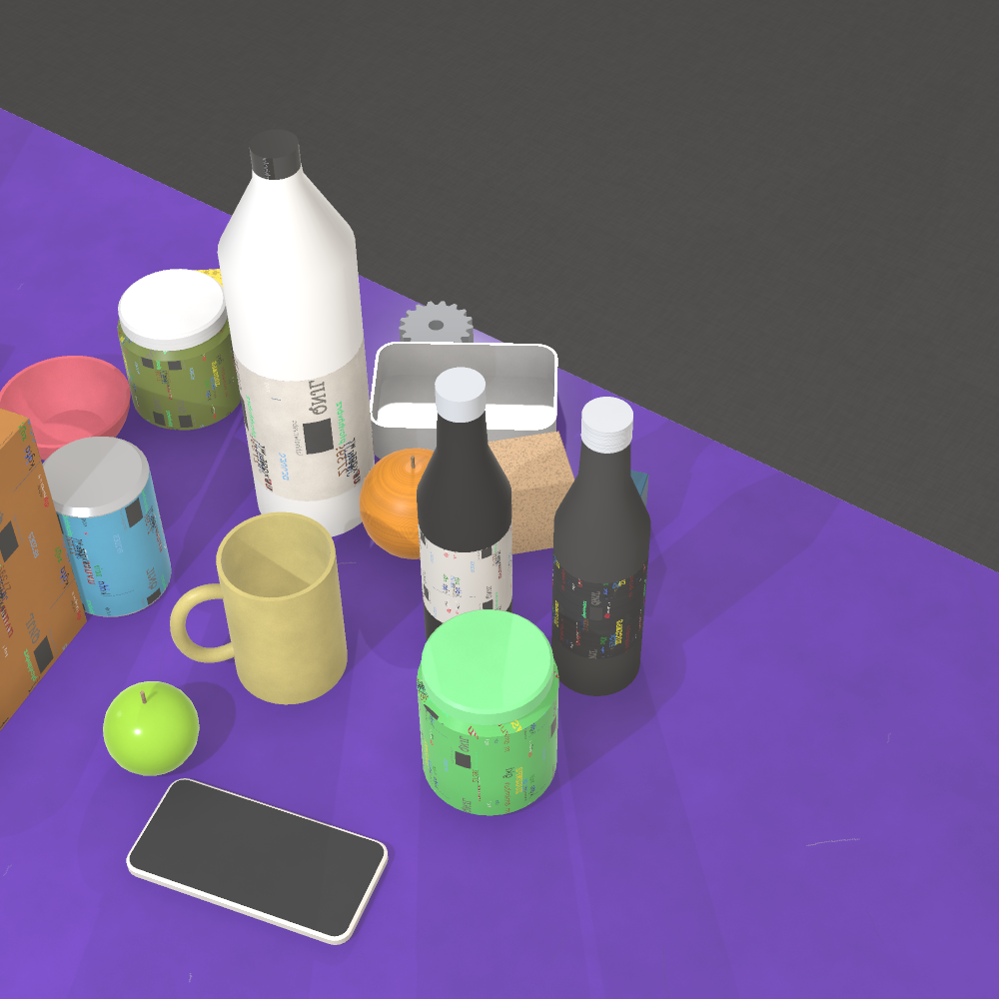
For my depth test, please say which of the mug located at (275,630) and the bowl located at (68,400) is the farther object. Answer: the bowl
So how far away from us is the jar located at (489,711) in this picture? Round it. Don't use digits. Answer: one hundred three centimetres
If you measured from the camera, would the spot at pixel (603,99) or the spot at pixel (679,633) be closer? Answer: the spot at pixel (679,633)
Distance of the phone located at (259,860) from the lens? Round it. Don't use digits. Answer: one hundred eight centimetres
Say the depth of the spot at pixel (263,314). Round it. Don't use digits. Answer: one hundred twelve centimetres
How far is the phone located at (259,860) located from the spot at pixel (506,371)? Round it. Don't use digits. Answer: forty-six centimetres
